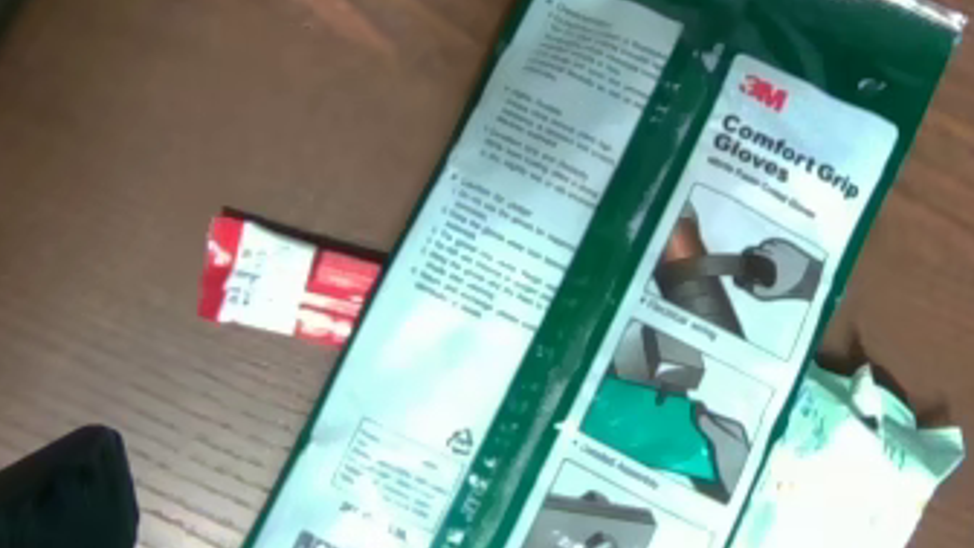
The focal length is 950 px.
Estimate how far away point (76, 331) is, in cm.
30.1
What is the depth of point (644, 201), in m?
0.300
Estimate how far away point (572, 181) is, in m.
0.301
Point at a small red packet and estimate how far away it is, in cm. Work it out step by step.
Location: (291, 279)
Edges: (271, 332), (299, 234)
Size in the image = √((299 - 271)² + (332 - 234)²) = 102 px
True size ≈ 3.3 cm
Distance from the camera = focal length × true size / size in the image = 950 × 3.3 / 102 = 30.7 cm
